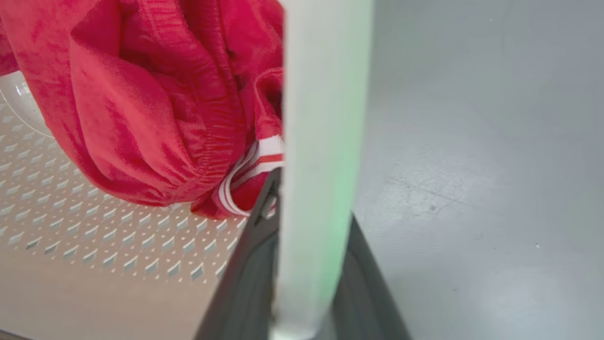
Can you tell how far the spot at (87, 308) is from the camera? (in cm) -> 15.2
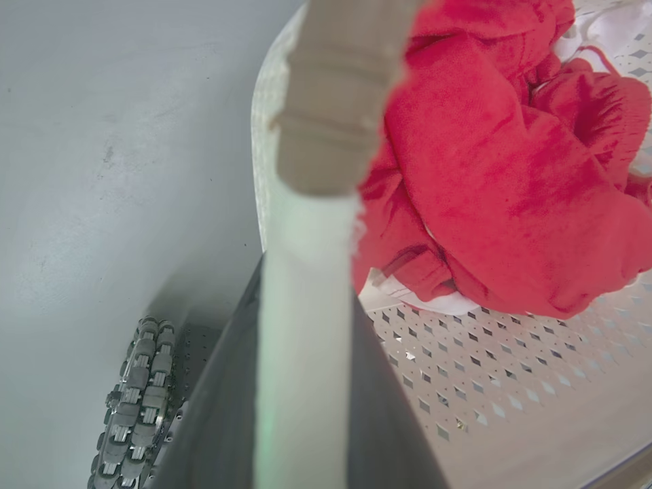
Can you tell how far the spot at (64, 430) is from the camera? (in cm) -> 45.2
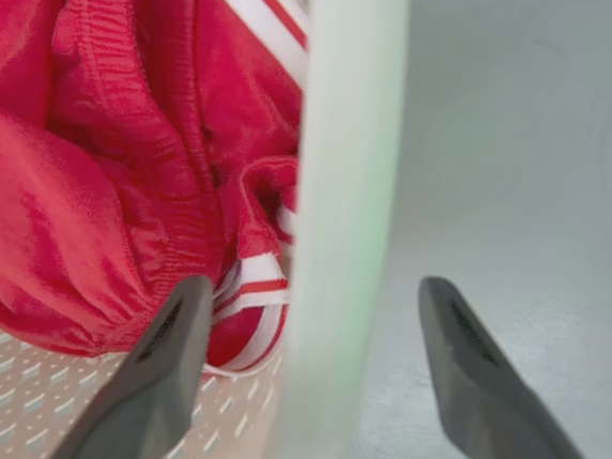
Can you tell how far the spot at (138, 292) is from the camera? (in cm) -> 16.6
